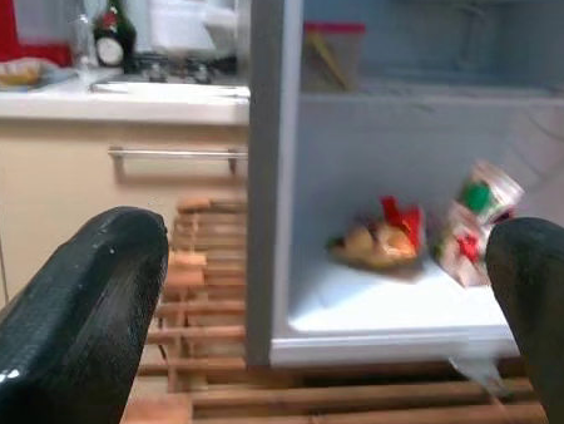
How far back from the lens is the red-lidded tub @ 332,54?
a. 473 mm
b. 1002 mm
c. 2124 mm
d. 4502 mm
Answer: a
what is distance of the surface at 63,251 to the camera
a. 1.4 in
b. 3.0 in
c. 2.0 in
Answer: b
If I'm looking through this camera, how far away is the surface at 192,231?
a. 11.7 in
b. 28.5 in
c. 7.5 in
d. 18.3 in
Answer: b
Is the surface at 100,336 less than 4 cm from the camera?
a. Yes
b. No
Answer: b
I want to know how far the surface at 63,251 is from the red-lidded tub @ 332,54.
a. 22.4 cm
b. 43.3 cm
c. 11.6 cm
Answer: b
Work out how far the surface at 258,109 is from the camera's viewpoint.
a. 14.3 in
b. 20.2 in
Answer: a
